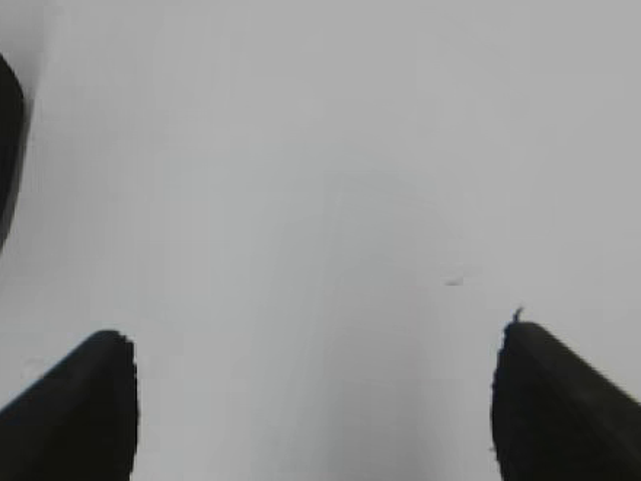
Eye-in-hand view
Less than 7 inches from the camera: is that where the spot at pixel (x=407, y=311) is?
no
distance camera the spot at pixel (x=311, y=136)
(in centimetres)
47.7 centimetres or so.
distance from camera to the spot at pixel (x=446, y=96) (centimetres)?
The spot at pixel (x=446, y=96) sits about 49.8 centimetres away.
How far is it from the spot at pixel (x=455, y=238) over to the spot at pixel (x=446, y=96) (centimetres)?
Best guess: 11.0 centimetres.
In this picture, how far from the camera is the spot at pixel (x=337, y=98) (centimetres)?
49.2 centimetres.
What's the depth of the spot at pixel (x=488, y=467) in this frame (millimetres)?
Depth: 389 millimetres.
